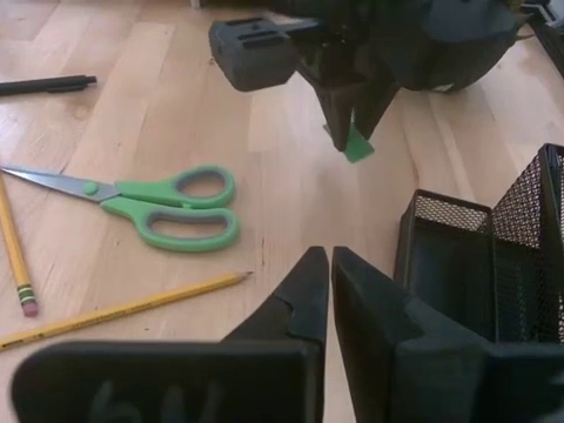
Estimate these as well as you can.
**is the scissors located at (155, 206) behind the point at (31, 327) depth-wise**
yes

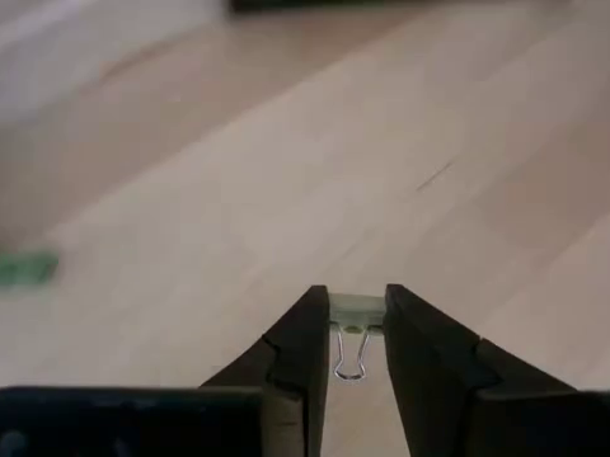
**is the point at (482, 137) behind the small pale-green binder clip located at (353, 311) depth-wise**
yes

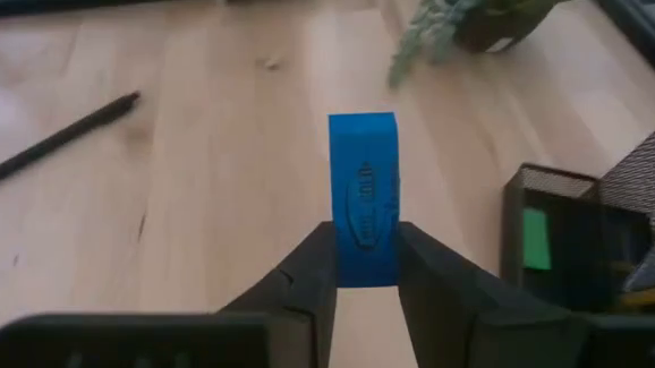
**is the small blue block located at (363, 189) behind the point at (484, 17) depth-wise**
no

